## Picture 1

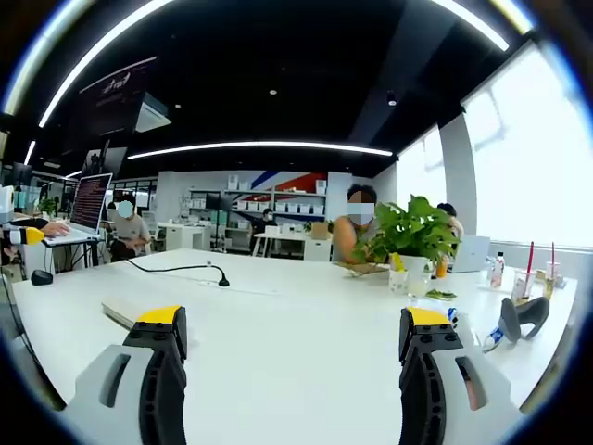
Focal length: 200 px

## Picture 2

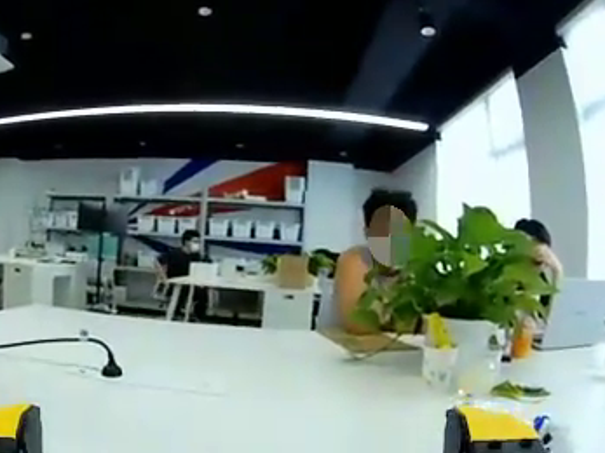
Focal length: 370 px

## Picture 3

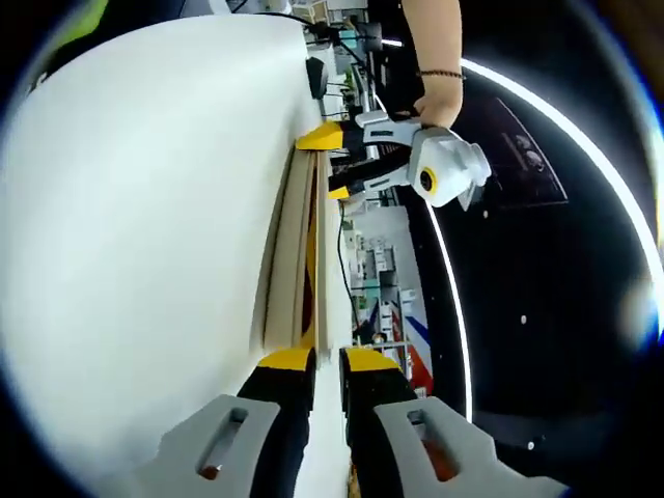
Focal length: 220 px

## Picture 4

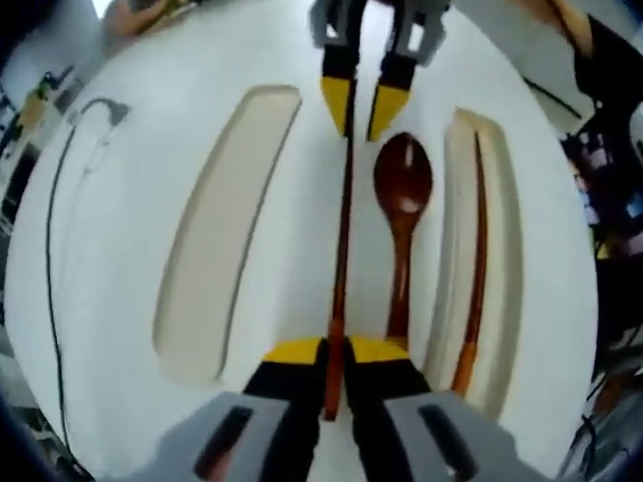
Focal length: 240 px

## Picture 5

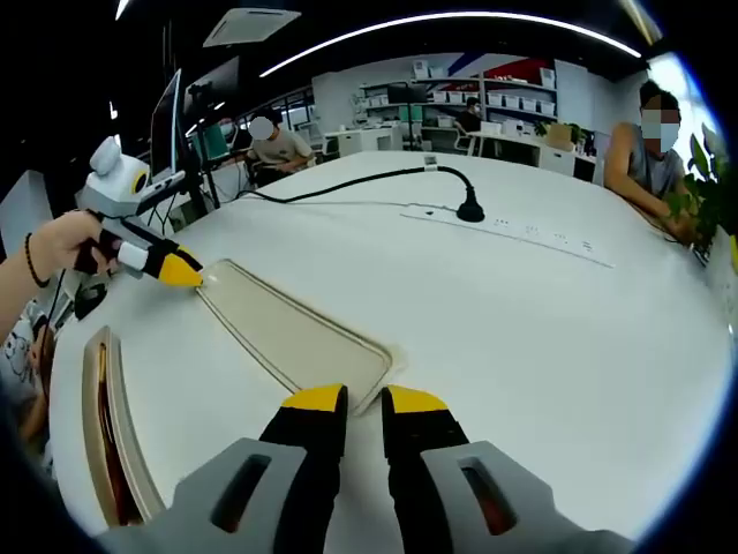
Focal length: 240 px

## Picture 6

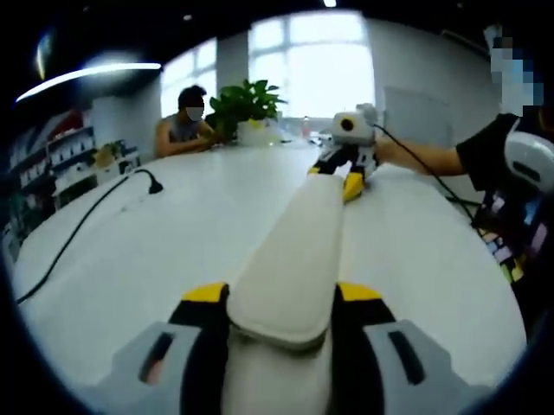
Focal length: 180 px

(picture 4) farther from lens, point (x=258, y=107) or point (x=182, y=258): point (x=258, y=107)
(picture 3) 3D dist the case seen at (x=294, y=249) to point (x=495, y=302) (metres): 3.3
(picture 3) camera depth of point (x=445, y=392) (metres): 3.6
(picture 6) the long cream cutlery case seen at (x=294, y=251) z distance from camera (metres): 0.1
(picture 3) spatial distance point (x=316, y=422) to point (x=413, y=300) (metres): 5.2
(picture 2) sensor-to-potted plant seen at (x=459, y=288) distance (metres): 0.7
